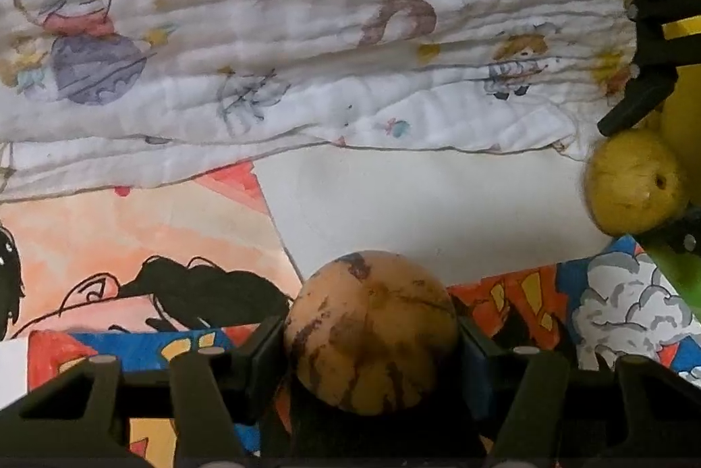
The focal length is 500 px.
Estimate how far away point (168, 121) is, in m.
0.199
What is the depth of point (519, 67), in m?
0.267
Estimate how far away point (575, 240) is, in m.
0.232
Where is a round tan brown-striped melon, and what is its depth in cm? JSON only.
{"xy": [372, 325], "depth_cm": 13.1}
